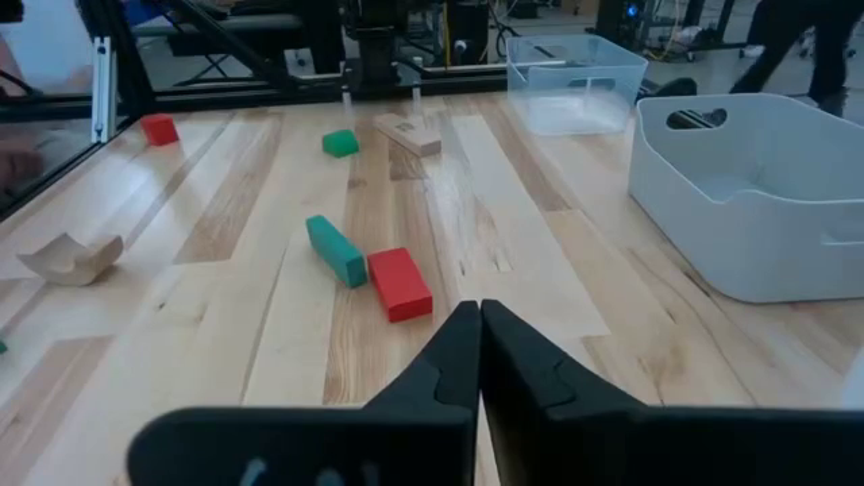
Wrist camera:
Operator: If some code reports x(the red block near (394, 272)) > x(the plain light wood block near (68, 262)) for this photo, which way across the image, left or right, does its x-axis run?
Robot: Right.
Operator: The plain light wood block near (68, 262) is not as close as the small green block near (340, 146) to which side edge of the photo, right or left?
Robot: Right.
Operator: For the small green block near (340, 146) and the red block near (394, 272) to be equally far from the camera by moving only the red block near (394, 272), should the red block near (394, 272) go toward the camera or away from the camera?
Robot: Away from the camera.
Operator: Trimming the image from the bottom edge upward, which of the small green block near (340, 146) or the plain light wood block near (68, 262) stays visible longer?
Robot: The small green block.
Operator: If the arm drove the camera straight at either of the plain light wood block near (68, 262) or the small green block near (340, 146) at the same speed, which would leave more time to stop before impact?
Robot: The small green block.
